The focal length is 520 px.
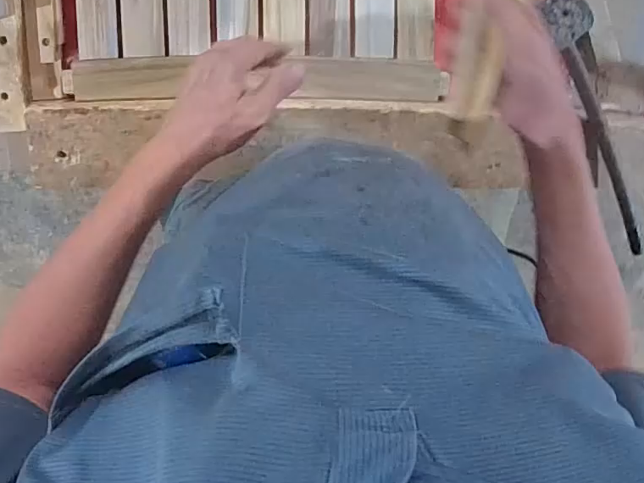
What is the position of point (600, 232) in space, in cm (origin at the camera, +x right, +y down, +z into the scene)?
(24.5, -0.3, 40.7)

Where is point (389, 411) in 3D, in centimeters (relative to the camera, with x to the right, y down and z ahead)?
(3.1, 7.2, 21.3)

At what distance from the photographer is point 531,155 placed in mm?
426

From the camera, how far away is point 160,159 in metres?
0.395

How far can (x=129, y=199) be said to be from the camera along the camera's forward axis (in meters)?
0.386

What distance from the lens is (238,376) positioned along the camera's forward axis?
0.728 feet

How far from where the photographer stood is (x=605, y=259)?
0.408m

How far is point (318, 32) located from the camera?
1.776 ft

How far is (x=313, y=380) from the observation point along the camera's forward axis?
0.222 m

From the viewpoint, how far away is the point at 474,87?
42.2cm

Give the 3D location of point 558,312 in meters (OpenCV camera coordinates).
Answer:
(0.208, 0.063, 0.416)

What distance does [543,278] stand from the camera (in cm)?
43.6
